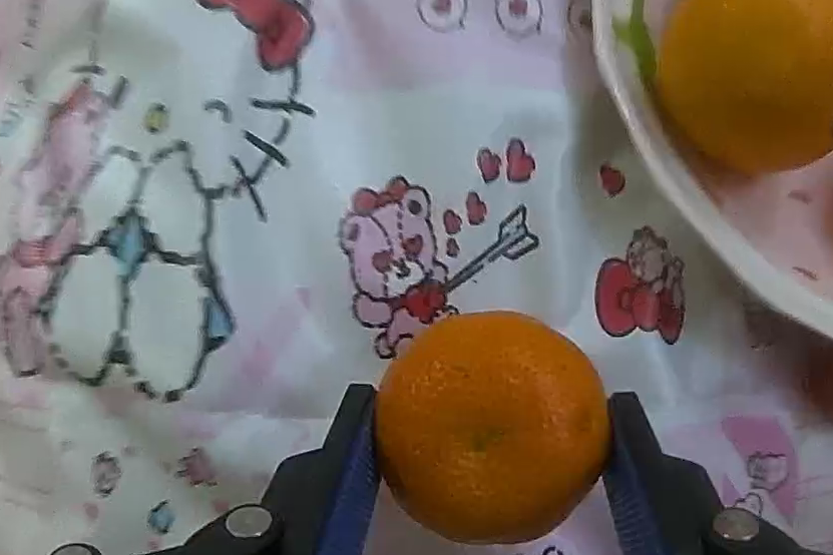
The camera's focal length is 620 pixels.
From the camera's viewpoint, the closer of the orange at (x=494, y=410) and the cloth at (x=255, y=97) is the orange.
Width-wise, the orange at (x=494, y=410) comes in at 4.2 cm.
